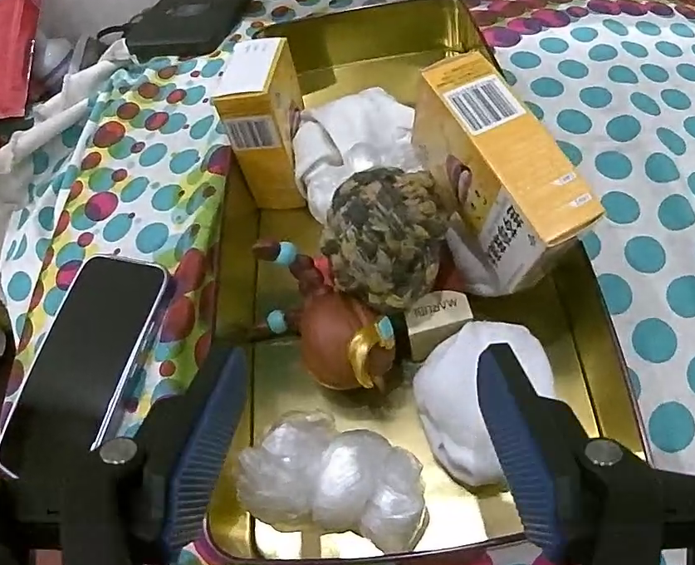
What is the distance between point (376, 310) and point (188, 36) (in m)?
0.365

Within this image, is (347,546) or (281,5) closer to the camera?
(347,546)

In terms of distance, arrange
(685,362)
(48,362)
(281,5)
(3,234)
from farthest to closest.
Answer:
(281,5) → (3,234) → (48,362) → (685,362)

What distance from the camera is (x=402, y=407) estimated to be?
0.752 feet

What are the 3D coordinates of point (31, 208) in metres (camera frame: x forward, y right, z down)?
(0.383, -0.278, -0.056)

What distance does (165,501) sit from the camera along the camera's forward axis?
0.074 metres

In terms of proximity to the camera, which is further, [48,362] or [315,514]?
[48,362]

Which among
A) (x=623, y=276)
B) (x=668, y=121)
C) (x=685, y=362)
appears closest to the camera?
(x=685, y=362)

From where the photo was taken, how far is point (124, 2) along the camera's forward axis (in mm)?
496

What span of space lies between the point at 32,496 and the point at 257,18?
19.10 inches

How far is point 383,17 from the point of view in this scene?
33.5 cm

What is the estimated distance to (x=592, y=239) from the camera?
0.258 metres

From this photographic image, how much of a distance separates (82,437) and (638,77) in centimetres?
43.9

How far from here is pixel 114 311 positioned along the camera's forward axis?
278 mm

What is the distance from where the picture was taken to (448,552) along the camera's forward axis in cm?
14.9

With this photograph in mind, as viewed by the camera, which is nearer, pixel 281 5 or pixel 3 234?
pixel 3 234

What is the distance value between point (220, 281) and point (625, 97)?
11.74 inches

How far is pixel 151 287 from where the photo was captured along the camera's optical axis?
0.282m

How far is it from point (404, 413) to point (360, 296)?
0.062 m

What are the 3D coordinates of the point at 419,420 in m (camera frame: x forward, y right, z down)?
(0.224, 0.032, 0.063)

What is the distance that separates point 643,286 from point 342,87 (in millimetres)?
251

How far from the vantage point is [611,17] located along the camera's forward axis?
36.4 cm

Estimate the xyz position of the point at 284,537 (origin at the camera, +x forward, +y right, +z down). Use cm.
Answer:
(20.3, -2.8, 11.2)
